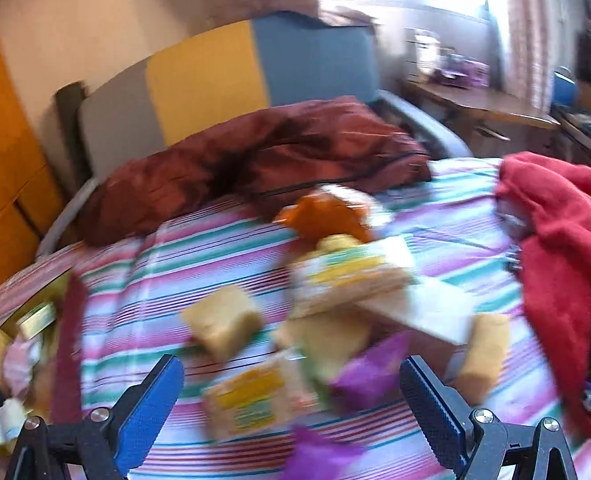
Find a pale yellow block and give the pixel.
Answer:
(223, 320)

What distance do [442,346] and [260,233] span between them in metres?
0.26

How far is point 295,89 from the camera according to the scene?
0.80 metres

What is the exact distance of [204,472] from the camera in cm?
15.0

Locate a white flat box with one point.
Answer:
[426, 311]

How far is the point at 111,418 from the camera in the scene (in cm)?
5.5

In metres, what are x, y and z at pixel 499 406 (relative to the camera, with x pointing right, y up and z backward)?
(0.172, -0.129, -0.147)

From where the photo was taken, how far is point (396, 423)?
16.4 centimetres

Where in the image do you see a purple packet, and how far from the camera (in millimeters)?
[312, 472], 127 millimeters

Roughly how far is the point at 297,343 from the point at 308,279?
50 mm

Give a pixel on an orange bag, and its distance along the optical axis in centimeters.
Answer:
(324,215), 29.2 centimeters

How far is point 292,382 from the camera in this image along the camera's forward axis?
0.16 meters

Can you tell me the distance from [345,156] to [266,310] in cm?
24.2

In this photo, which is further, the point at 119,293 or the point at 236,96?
the point at 236,96

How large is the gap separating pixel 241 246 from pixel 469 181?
1.222 ft

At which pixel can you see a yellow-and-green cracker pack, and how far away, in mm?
(254, 401), 164 mm

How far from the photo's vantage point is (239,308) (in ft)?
0.78

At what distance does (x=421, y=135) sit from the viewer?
61.2 cm

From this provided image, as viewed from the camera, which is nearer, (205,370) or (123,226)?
(205,370)

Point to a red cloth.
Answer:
[578,269]

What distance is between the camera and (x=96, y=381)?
0.22 m

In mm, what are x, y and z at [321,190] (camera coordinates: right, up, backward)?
(29, 55, -304)

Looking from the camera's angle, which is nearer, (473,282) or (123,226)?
(473,282)
